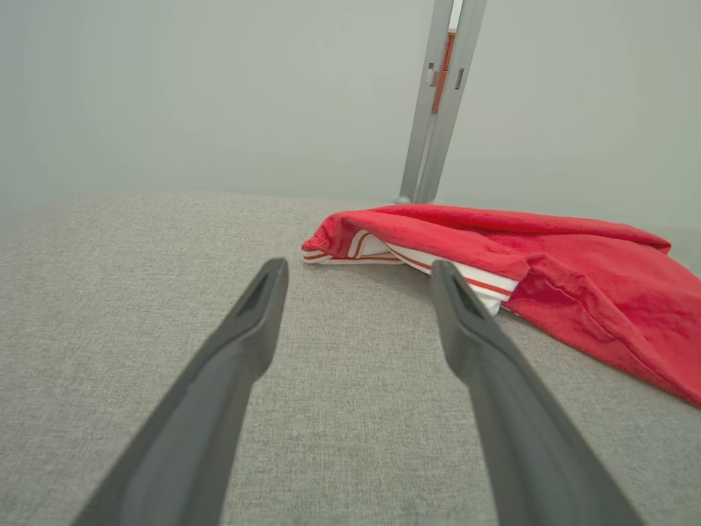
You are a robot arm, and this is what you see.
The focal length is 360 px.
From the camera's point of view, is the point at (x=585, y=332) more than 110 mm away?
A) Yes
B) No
A
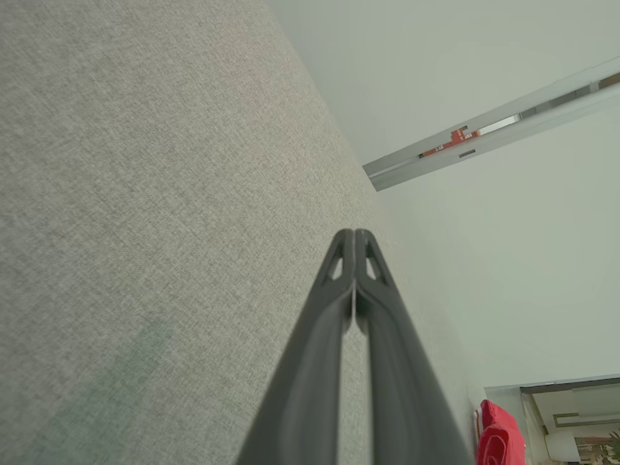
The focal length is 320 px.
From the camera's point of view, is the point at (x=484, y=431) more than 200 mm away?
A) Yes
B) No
A
